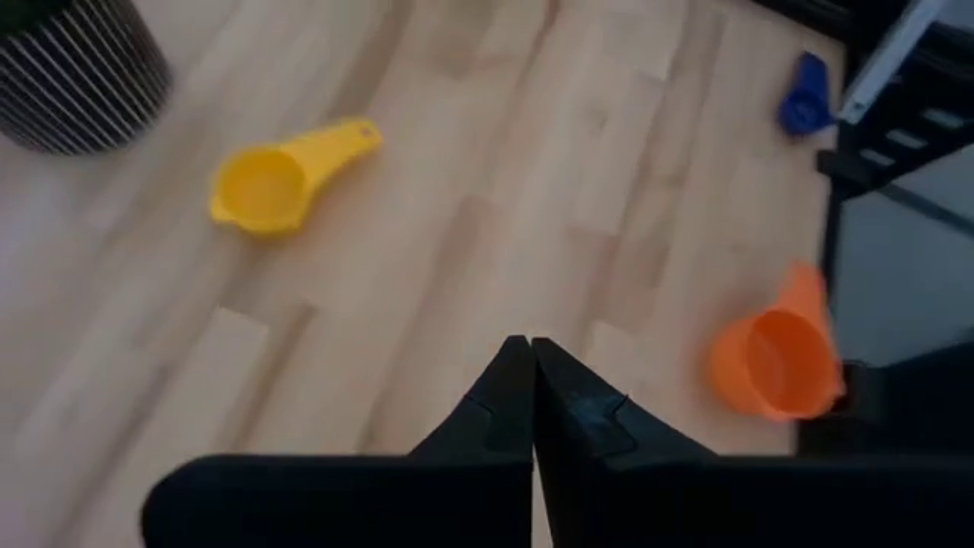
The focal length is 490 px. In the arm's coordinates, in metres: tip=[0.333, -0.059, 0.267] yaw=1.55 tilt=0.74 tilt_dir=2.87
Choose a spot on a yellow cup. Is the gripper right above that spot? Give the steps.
Yellow cup: pixel (274, 181)
Where the gripper would land: (422, 436)
Gap right in the picture ≈ -0.125 m
Gap up in the picture ≈ 0.181 m
Picture right, in the arm's axes = (cos(yaw), sin(yaw)) = (cos(1.55), sin(1.55)) = (0.021, 1.000)
Picture up, in the arm's axes = (-sin(yaw), cos(yaw)) = (-1.000, 0.021)
Move = gap right * picture right + gap up * picture up = -0.125 * (0.021, 1.000) + 0.181 * (-1.000, 0.021) = (-0.184, -0.121) m
Goal = tip + move = (0.333, -0.059) + (-0.184, -0.121) = (0.149, -0.180) m
Length of the move = sqrt((-0.184)^2 + (-0.121)^2) = 0.220 m
Lined up (within 0.02 m)? 0.220 >= 0.02, so no
